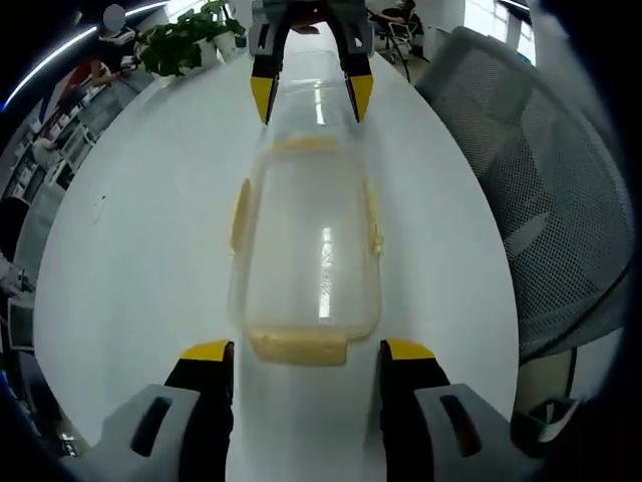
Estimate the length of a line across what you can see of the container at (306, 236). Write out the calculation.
Physical size ≈ 12.6 cm
Edges: (234, 218), (378, 223)
Apparent size = √((378 − 234)² + (223 − 218)²) = 144 px
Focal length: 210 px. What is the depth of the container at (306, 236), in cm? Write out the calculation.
Distance from the camera = focal length × physical size / apparent size = 210 × 12.6 / 144 = 18.4 cm
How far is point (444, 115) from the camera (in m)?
0.256
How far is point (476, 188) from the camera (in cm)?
17.7
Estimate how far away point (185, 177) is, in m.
0.221
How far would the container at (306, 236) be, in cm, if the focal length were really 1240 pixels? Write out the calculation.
Distance from the camera = focal length × physical size / apparent size = 1240 × 12.6 / 144 = 108.5 cm
